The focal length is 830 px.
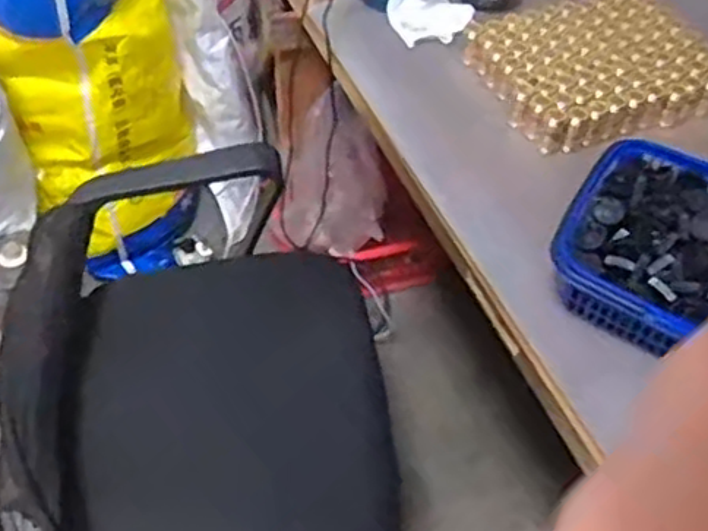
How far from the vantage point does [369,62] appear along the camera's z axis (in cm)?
130.1

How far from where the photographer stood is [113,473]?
49.30 inches

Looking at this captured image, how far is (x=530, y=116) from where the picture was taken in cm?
115.8

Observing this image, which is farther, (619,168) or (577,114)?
(577,114)

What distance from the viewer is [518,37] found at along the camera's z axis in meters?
1.217

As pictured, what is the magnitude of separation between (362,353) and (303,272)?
5.79 inches

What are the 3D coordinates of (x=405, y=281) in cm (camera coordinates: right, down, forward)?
(10.0, 2.8, 164.4)

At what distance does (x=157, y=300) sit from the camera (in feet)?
4.102

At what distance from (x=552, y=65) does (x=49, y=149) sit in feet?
2.937

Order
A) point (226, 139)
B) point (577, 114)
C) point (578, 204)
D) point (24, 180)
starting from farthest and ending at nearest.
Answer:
point (226, 139), point (24, 180), point (577, 114), point (578, 204)

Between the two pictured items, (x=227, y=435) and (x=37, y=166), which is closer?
(x=227, y=435)

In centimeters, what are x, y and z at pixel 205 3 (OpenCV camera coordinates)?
(-25.9, -45.7, 140.3)

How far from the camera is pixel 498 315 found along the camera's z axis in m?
1.040

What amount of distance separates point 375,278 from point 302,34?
0.509 metres

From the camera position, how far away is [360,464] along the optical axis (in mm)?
1289

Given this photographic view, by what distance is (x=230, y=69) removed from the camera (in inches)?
59.59

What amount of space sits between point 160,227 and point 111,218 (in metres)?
0.107

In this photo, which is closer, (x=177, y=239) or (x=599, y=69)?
(x=599, y=69)

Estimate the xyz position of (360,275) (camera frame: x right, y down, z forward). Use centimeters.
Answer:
(1.2, 1.8, 165.3)

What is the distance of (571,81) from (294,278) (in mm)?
486

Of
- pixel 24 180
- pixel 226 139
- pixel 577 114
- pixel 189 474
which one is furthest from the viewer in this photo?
pixel 226 139

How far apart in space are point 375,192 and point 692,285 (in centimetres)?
73.6

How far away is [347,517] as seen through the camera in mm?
1307
